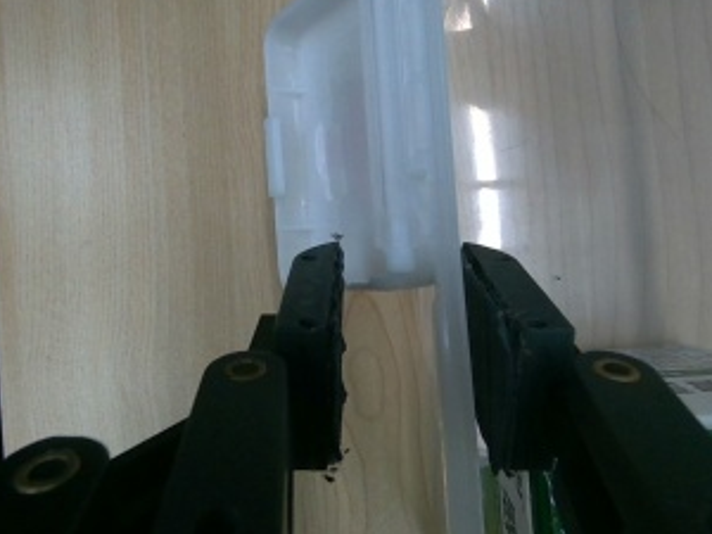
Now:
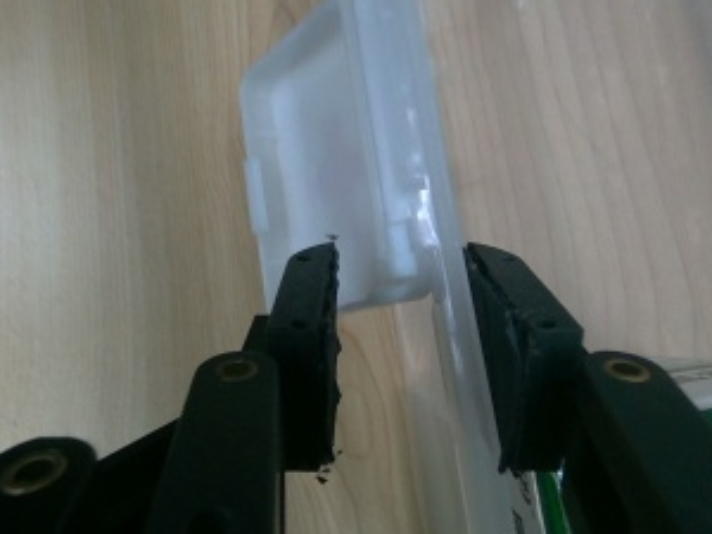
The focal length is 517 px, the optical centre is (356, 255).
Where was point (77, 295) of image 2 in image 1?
[105, 240]
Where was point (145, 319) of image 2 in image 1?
[169, 268]
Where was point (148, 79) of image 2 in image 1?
[177, 19]
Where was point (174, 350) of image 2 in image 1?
[195, 300]
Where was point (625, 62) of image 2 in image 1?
[706, 13]
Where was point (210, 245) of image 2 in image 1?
[233, 198]
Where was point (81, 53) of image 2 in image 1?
out of view
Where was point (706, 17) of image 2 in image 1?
out of view
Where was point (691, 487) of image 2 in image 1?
on the gripper
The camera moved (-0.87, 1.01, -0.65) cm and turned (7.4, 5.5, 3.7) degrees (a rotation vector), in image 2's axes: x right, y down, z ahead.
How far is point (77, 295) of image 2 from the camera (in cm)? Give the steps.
In image 1: (105, 240)
Lens distortion: small
Without the rotation = (105, 240) rotated by (-7.4, -5.5, -3.7) degrees = (40, 327)
Shift in x = 40 - 77 = -37 px
Pixels from centre = 40 - 356 = -316 px
Depth = (focal length * move right - pixels from centre * move ahead) / shift = (517 * (-0.87) - (-316) * (-0.65)) / (-37) = (-449.79 - 205.4) / (-37) = -655.19 / (-37) = 17.7 cm
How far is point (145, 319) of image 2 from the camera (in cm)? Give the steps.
In image 1: (169, 268)
Lens distortion: small
Without the rotation = (169, 268) rotated by (-7.4, -5.5, -3.7) degrees = (111, 352)
Shift in x = 111 - 145 = -34 px
Pixels from centre = 111 - 356 = -245 px
Depth = (focal length * move right - pixels from centre * move ahead) / shift = (517 * (-0.87) - (-245) * (-0.65)) / (-34) = (-449.79 - 159.25) / (-34) = -609.04 / (-34) = 17.9 cm
